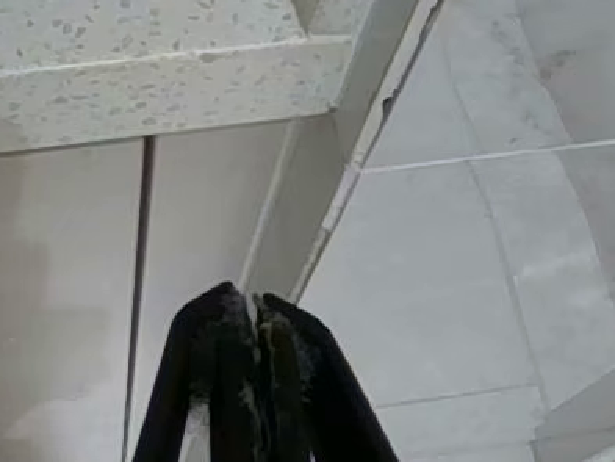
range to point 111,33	28.1cm
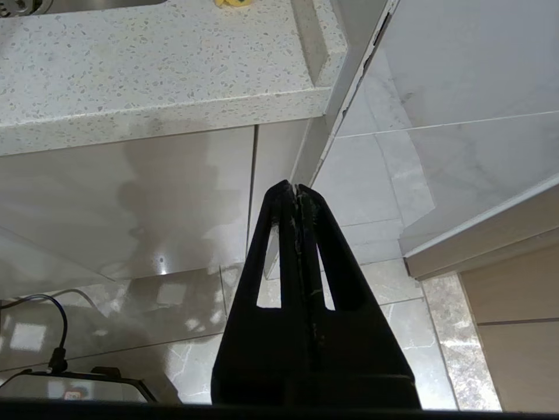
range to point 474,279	89.0cm
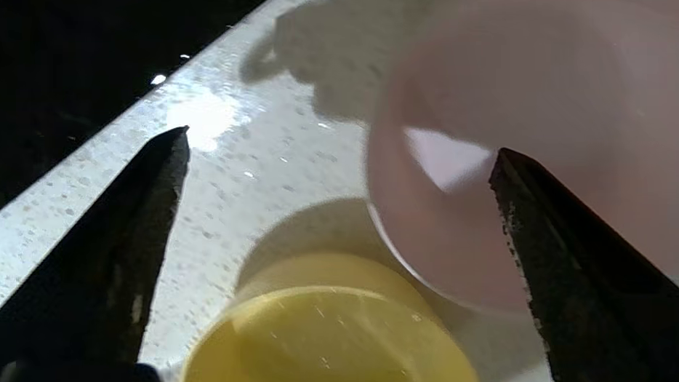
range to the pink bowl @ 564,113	19.7cm
